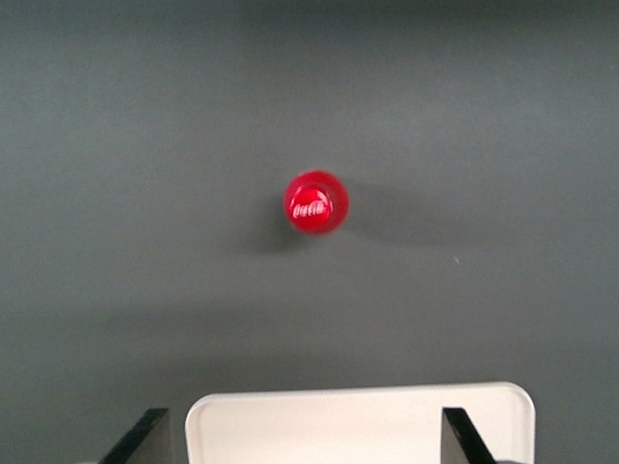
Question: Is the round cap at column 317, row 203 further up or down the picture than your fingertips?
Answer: In the picture, the round cap at column 317, row 203 appears further up.

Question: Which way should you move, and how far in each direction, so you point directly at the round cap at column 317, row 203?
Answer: Go 0.0 centimeters right and 7.1 centimeters up.

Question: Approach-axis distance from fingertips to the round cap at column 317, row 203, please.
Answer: Looks like 15.5 centimeters.

